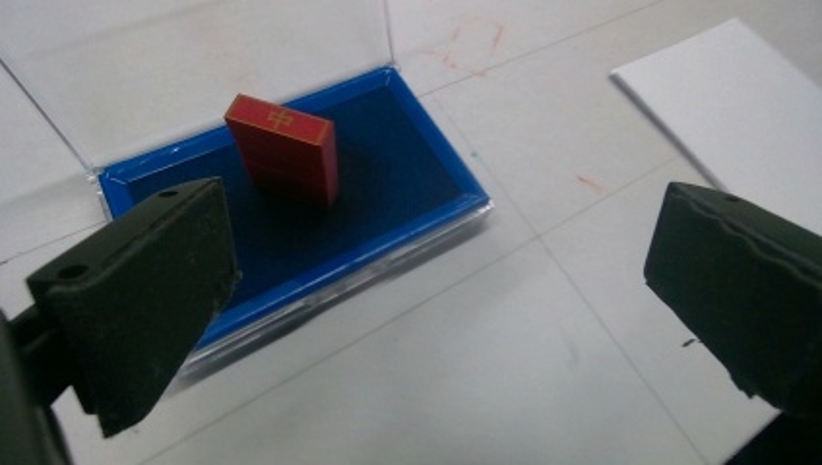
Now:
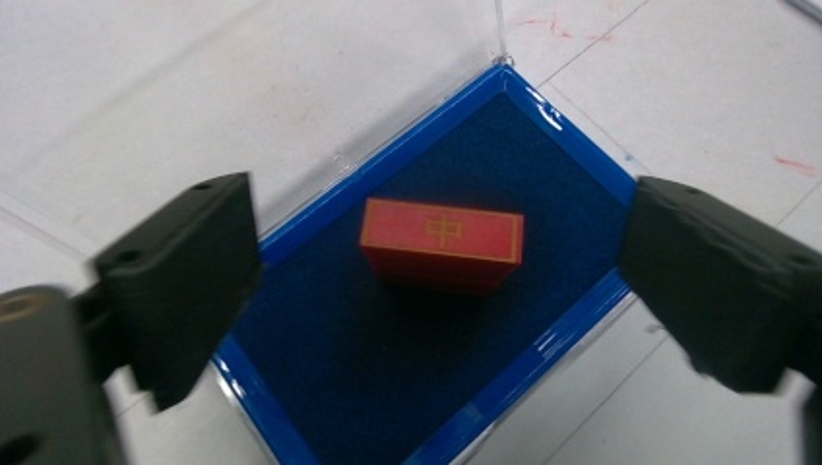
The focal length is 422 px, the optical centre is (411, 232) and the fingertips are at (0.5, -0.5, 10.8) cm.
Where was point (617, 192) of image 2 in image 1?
[448, 168]
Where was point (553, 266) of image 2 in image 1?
[384, 203]
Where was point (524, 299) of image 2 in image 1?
[355, 220]
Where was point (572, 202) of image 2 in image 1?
[412, 165]
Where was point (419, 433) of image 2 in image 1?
[252, 292]
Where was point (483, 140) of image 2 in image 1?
[362, 113]
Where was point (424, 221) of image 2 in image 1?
[268, 112]
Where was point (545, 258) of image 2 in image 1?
[380, 196]
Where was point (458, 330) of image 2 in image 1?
[301, 230]
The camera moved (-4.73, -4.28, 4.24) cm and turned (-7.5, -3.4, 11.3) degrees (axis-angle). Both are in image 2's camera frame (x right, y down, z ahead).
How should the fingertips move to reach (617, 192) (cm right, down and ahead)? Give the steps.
Same point in image 1: (448, 168)
Lens distortion: small
Without the rotation = (448, 168) rotated by (7.5, 3.4, -11.3) degrees = (455, 101)
Parallax in x = 455 - 617 = -162 px
Pixels from centre = 455 - 411 = 44 px
Depth = (focal length · move right - pixels from centre · move ahead) / parallax = (422 · (-4.73) - 44 · 4.24) / (-162) = (-1996.06 - 186.56) / (-162) = -2182.62 / (-162) = 13.5 cm
Right of the camera = (x - centre x) · depth / focal length = (617 - 411) · 13.5 / 422 = 6.6 cm
Down from the camera = (y - centre y) · depth / focal length = (192 - 232) · 13.5 / 422 = -1.3 cm
Offset = (right, down, depth) - fingertips = (6.6, -1.3, 13.5) - (0.5, -0.5, 10.8) = (6.1, -0.8, 2.7) cm
Between the fingers? no
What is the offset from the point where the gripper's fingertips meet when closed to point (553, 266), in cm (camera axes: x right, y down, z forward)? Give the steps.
Same point in image 1: (384, 203)
Lens distortion: small
Without the rotation = (384, 203) rotated by (7.5, 3.4, -11.3) degrees = (398, 151)
Parallax in x = 398 - 553 = -155 px
Pixels from centre = 398 - 411 = -13 px
Depth = (focal length · move right - pixels from centre · move ahead) / parallax = (422 · (-4.73) - (-13) · 4.24) / (-155) = (-1996.06 - (-55.12)) / (-155) = -1940.94 / (-155) = 12.5 cm
Right of the camera = (x - centre x) · depth / focal length = (553 - 411) · 12.5 / 422 = 4.2 cm
Down from the camera = (y - centre y) · depth / focal length = (266 - 232) · 12.5 / 422 = 1.0 cm
Offset = (right, down, depth) - fingertips = (4.2, 1.0, 12.5) - (0.5, -0.5, 10.8) = (3.7, 1.5, 1.7) cm
Between the fingers? no
